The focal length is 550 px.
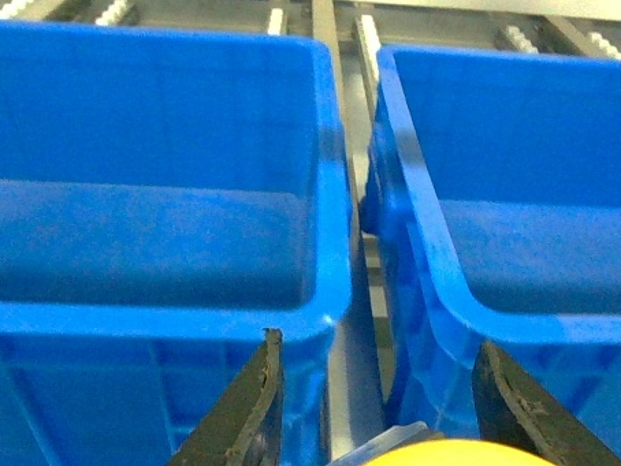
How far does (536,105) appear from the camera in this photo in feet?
1.613

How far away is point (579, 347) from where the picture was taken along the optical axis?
8.84 inches

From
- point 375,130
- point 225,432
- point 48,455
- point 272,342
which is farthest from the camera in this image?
point 375,130

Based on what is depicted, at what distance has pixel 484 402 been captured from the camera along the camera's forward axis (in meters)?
0.093

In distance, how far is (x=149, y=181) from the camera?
1.773 ft

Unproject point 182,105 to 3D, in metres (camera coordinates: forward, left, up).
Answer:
(0.488, 0.113, 0.112)

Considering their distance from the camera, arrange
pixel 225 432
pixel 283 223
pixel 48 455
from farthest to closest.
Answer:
1. pixel 283 223
2. pixel 48 455
3. pixel 225 432

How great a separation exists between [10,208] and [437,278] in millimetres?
432

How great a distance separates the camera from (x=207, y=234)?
0.502m

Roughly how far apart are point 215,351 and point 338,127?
185 millimetres

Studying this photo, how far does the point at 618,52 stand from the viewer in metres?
1.067

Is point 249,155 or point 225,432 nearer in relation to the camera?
point 225,432

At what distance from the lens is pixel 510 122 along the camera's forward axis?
0.501 m

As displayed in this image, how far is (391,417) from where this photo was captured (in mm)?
352

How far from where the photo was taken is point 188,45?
454mm

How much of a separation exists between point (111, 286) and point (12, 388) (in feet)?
0.723

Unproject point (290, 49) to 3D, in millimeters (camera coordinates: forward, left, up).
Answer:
(453, 16, 151)

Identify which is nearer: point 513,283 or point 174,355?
point 174,355

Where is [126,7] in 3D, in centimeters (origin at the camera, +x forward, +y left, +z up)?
(99.2, 33.0, 40.5)

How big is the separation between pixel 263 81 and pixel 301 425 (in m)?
0.301

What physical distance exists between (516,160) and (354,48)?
1.868ft

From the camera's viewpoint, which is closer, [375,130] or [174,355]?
[174,355]

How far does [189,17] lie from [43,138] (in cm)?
60.6
